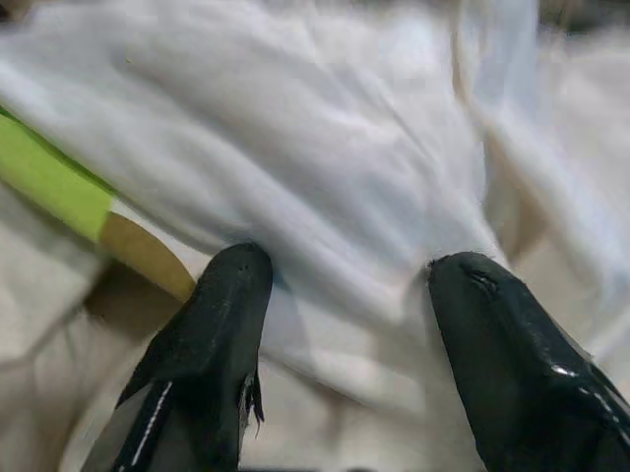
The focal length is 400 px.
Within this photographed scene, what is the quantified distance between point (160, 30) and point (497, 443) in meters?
0.113

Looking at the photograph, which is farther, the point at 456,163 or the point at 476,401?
the point at 456,163

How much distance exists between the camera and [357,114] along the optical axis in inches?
3.99

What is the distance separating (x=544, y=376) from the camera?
6.2 cm

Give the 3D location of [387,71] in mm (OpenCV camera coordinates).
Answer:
(18, -46, 109)

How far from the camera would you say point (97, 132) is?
9.8cm

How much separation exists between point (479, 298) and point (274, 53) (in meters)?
0.074

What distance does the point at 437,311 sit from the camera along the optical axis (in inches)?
3.94

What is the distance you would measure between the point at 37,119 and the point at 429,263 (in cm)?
10.4

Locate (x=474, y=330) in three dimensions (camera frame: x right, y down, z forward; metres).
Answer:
(0.031, 0.019, 0.082)

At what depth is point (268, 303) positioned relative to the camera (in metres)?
0.103

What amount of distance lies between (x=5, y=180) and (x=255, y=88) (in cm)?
7.0

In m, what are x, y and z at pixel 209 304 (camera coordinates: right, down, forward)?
(-0.021, 0.012, 0.075)

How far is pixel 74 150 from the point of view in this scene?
0.323ft

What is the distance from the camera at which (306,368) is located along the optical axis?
101 mm

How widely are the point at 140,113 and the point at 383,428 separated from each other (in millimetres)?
100

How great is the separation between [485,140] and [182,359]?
101 mm

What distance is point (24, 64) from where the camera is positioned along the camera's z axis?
0.101 m

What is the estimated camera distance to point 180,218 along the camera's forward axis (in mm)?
100
